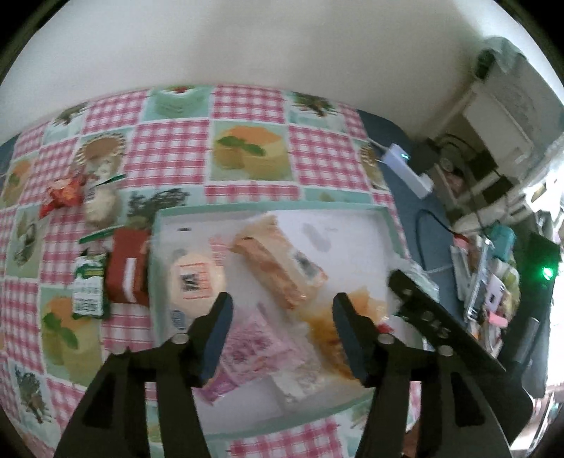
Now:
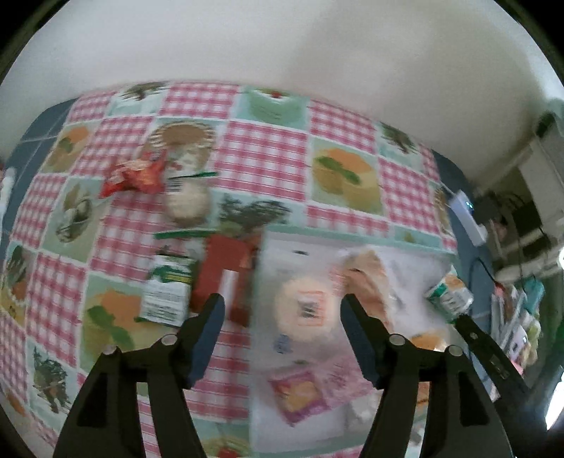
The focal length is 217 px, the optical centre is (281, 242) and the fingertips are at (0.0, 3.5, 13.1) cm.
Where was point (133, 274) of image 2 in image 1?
[69, 279]
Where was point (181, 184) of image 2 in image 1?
[94, 192]
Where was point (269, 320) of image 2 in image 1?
[164, 298]
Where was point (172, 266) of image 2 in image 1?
[89, 263]
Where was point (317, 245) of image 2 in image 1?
[208, 220]
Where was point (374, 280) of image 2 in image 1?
[266, 245]
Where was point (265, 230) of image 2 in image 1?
[158, 216]
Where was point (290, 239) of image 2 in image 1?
[181, 220]
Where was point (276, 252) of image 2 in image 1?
[164, 233]
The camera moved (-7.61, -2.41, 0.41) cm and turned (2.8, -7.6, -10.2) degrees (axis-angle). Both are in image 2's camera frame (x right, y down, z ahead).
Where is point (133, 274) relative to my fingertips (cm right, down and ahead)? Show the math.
Match in image 1: (69, 279)
Lens distortion: too large to triangulate
Estimated depth ≈ 18.3 cm
Right of the camera ≈ -15.1 cm
Down from the camera ≈ 3.3 cm
From the fingertips = (right, down, depth) - fingertips = (-15.1, 3.3, 18.3) - (0.0, 3.5, 13.1) = (-15.1, -0.2, 5.2) cm
Between the fingers? no
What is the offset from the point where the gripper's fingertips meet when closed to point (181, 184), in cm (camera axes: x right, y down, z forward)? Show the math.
Match in image 1: (94, 192)
Lens distortion: too large to triangulate
Estimated depth ≈ 20.9 cm
Right of the camera ≈ -10.7 cm
Down from the camera ≈ -6.2 cm
From the fingertips = (right, down, depth) - fingertips = (-10.7, -6.2, 20.9) - (0.0, 3.5, 13.1) = (-10.7, -9.7, 7.8) cm
Between the fingers? no
